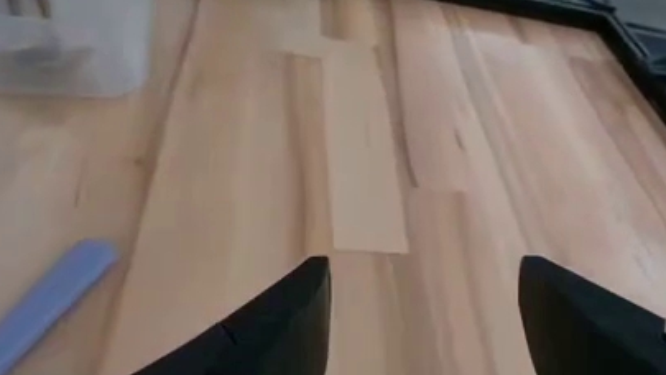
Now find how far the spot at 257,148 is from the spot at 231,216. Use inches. It comes to 2.1 in.
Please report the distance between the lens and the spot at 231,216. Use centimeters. About 27.5 cm.
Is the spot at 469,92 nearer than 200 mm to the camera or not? No.
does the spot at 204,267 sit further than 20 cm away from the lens Yes.
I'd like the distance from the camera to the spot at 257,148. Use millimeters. 312 mm from the camera.
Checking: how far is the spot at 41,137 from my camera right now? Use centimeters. About 29.0 cm.
